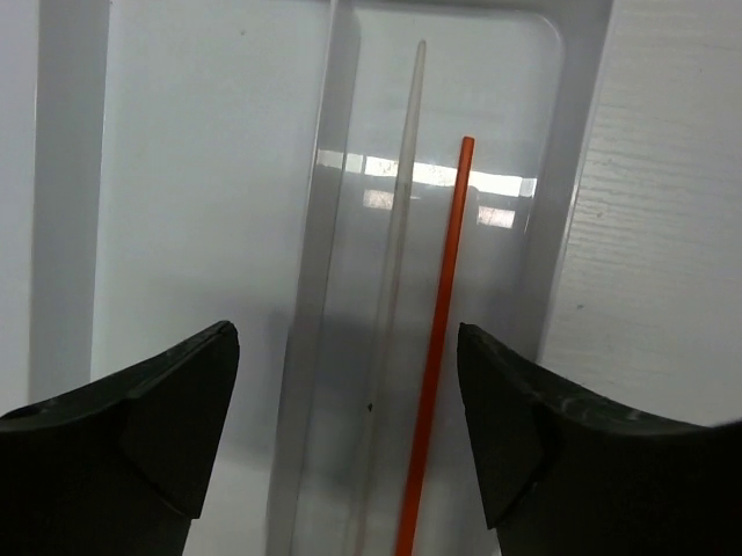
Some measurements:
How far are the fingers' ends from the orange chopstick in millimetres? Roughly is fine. approx. 50 mm
